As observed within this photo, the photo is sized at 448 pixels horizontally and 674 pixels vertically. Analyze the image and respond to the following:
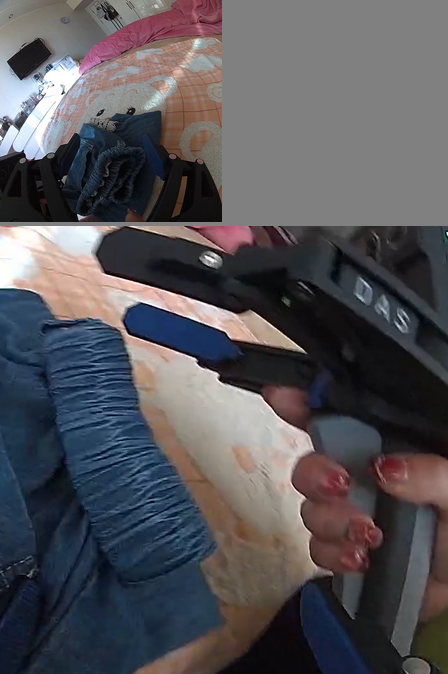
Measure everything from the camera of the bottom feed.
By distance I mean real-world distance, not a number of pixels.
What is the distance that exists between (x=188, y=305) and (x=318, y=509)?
0.365m

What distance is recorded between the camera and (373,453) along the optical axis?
0.502 ft

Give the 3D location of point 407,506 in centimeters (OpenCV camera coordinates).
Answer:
(7.3, 2.1, 14.8)

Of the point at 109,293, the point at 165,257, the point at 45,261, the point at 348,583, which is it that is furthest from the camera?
the point at 109,293

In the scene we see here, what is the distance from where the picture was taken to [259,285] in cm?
10.8

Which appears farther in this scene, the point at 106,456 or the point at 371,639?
the point at 106,456

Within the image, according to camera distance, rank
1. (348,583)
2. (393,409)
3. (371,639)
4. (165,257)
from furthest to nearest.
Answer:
(348,583) > (393,409) > (165,257) > (371,639)

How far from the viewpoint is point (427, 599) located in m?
0.161

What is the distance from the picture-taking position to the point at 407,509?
14.8 cm

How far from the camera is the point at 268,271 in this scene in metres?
0.102

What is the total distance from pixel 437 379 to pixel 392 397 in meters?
0.025

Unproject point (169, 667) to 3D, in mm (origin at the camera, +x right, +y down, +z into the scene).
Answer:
(-22, 97, 162)

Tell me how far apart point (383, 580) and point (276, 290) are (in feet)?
0.377

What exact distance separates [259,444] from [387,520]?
19.3 cm

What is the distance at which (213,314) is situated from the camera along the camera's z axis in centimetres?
50.4

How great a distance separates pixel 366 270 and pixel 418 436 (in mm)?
69

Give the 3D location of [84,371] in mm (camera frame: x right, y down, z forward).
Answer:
(-51, -30, 142)

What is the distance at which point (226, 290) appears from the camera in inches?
4.48

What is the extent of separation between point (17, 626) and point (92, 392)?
85 mm

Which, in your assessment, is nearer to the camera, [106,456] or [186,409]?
[106,456]

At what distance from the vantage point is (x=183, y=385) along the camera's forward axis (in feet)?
1.046

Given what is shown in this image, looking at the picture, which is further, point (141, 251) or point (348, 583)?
point (348, 583)

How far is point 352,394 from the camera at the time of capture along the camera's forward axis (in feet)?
0.458
